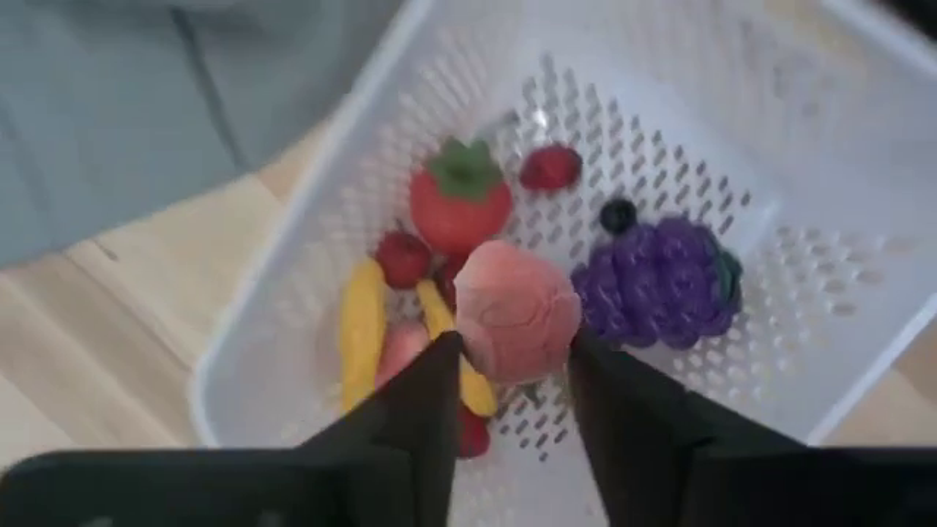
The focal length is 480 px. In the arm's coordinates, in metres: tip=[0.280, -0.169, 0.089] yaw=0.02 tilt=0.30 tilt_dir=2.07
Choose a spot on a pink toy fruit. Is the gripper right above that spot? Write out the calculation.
Pink toy fruit: pixel (516, 309)
Where the gripper would land: (515, 346)
Offset right in the image: about 0.000 m
Offset up in the image: about 0.011 m
Image right, in the arm's axes = (cos(yaw), sin(yaw)) = (cos(0.02), sin(0.02)) = (1.000, 0.020)
Image up, in the arm's axes = (-sin(yaw), cos(yaw)) = (-0.020, 1.000)
Move = offset right * image right + offset up * image up = 0.000 * (1.000, 0.020) + 0.011 * (-0.020, 1.000) = (0.000, 0.011) m
New position = tip + move = (0.280, -0.169) + (0.000, 0.011) = (0.280, -0.158) m
Distance to move = sqrt(0.000^2 + 0.011^2) = 0.011 m
Lined up (within 0.02 m)? 0.011 < 0.02, so yes
